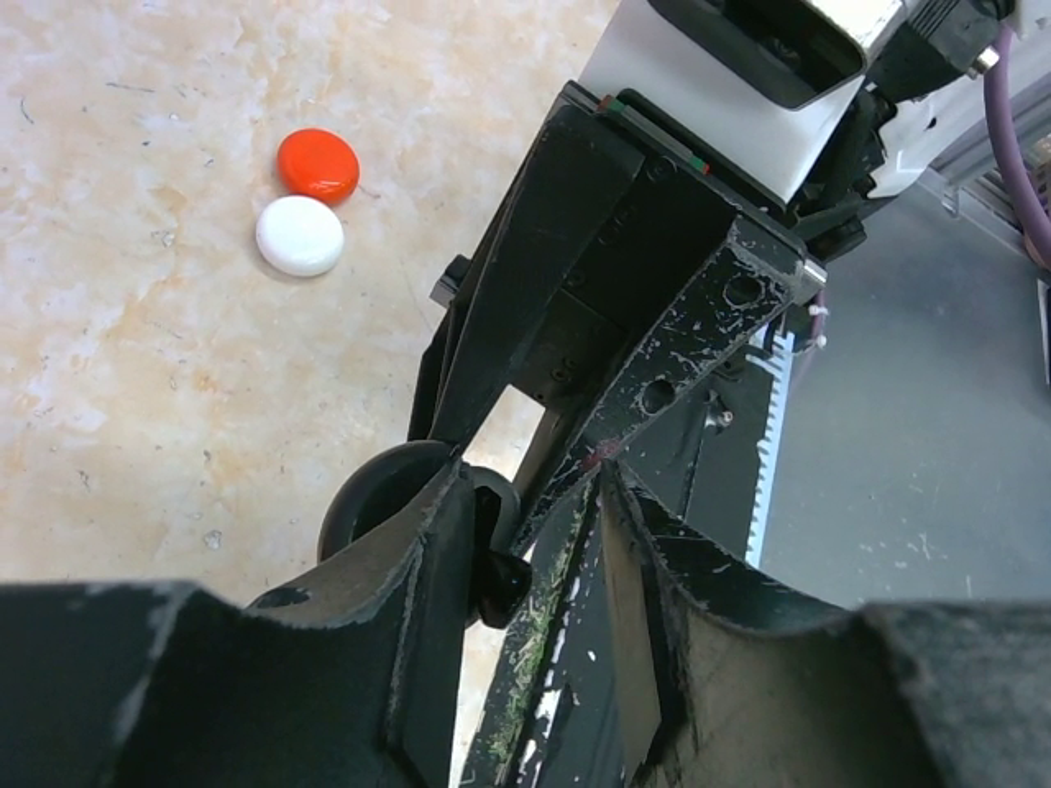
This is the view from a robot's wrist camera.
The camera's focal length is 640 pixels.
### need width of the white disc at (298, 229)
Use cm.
The white disc at (298, 229) is approximately 4.8 centimetres in width.

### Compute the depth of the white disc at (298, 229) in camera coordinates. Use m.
Seen from the camera, the white disc at (298, 229) lies at a depth of 0.369 metres.

